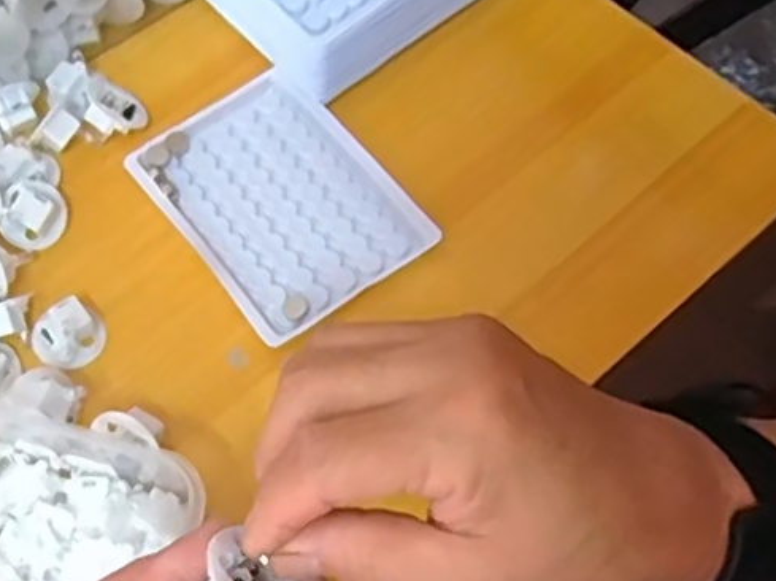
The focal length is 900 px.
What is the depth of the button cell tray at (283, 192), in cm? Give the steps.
Endpoints: (208, 107), (359, 295)
Physical size ≈ 11.5 cm
Size in pixels = √((359 - 208)² + (295 - 107)²) = 241 px
Distance from the camera = focal length × physical size / size in pixels = 900 × 11.5 / 241 = 42.9 cm
